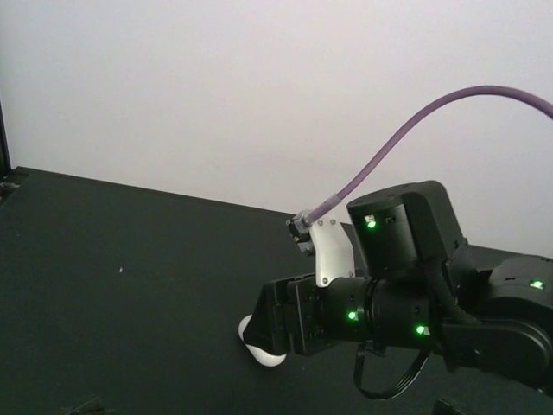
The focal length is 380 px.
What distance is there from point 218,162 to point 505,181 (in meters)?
0.532

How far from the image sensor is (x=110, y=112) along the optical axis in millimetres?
581

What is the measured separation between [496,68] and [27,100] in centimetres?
72.1

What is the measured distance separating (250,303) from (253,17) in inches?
15.33

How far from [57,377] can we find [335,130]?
0.504 metres

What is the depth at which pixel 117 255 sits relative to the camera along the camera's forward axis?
1.648 feet

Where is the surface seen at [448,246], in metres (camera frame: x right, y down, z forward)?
(0.115, 0.026, 0.253)

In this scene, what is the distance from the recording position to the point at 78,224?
0.530 m

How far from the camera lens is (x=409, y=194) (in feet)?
0.830

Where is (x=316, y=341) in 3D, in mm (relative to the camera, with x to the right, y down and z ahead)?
(34, 115, 323)

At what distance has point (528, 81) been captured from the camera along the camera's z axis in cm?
59.9

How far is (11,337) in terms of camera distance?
14.77 inches

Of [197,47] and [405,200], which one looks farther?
[197,47]

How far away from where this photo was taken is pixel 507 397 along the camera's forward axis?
47.9 centimetres

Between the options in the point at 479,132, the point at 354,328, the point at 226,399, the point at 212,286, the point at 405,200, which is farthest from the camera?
the point at 479,132

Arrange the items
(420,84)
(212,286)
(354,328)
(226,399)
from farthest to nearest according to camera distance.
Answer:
1. (420,84)
2. (212,286)
3. (226,399)
4. (354,328)

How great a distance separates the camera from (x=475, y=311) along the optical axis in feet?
0.767

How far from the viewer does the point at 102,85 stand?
0.556 meters

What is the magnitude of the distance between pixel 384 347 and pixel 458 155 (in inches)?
18.98

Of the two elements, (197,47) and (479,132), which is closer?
(197,47)

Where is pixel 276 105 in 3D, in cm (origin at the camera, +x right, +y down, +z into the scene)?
(-0.1, -16.0, 59.3)

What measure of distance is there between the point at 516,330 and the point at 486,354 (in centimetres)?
2.6
